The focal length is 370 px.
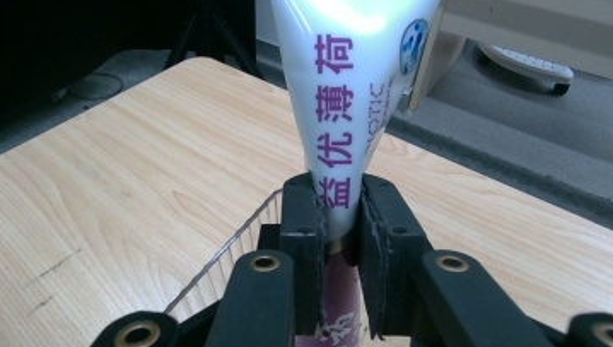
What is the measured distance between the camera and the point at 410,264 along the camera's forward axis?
0.248ft

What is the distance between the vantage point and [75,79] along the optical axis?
4.514 feet

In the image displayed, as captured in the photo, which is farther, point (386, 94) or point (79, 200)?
point (79, 200)

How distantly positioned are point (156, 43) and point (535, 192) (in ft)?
5.009

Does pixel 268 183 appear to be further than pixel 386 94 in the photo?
Yes

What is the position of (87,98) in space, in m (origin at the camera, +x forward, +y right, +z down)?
(1.443, -0.856, -0.294)

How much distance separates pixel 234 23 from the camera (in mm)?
1482

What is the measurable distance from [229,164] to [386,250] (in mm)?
277

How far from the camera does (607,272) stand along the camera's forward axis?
10.77 inches

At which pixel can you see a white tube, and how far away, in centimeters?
[350,70], 7.4 centimeters

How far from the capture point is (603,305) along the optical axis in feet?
0.836

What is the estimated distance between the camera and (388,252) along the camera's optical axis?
0.247 ft

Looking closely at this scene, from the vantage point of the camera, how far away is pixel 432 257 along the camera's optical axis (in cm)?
7.2

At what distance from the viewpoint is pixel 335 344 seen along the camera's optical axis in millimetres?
104

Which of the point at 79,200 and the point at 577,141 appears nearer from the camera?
the point at 79,200

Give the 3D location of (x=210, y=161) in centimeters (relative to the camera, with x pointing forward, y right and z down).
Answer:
(34.0, -8.8, -1.1)

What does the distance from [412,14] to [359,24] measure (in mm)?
11

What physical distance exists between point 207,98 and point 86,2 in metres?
1.194
